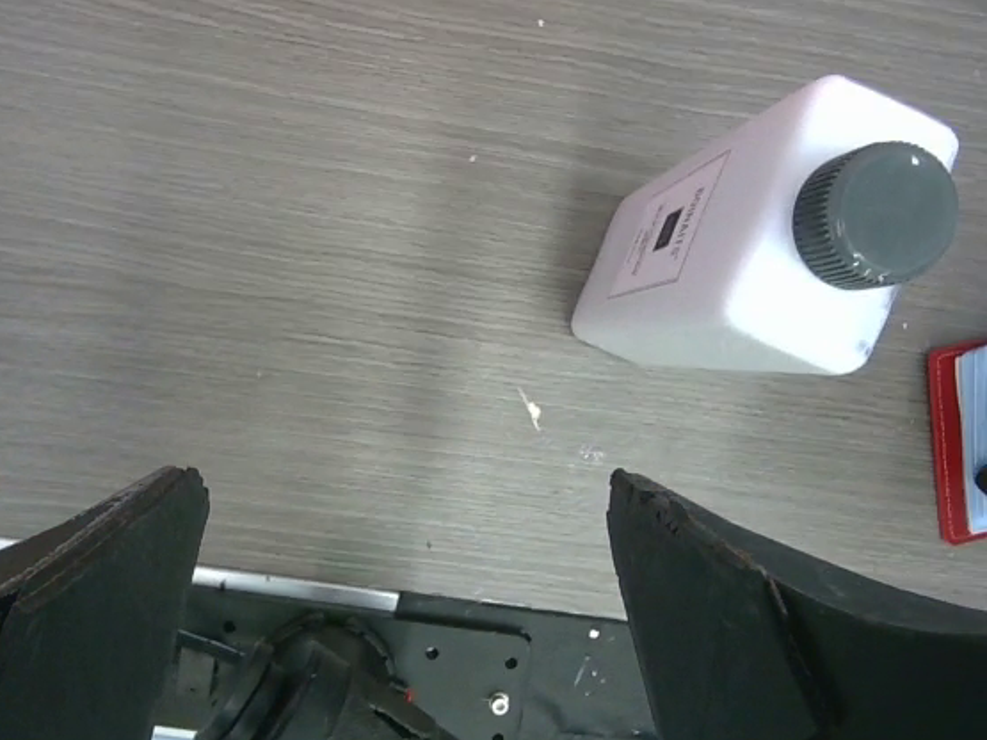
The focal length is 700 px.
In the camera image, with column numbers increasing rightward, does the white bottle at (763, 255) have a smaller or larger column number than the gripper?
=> larger
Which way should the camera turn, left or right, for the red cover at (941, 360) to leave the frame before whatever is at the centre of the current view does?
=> left
